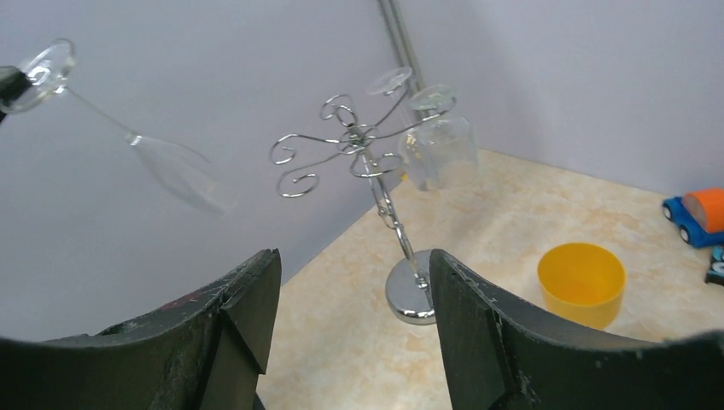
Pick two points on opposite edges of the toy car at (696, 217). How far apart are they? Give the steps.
Real size ≈ 7.9 cm
Edge pixels: (691, 192), (702, 247)
Size in pixels = √((702 − 691)² + (247 − 192)²) = 56 px
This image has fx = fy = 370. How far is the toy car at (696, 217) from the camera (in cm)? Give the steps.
Depth = focal length × real size ÷ size in pixels = 370 × 7.9 ÷ 56 = 52.2 cm
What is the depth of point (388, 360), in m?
0.583
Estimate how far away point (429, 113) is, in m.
0.416
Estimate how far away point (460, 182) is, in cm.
47.0
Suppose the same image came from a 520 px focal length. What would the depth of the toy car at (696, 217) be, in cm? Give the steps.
Depth = focal length × real size ÷ size in pixels = 520 × 7.9 ÷ 56 = 73.4 cm
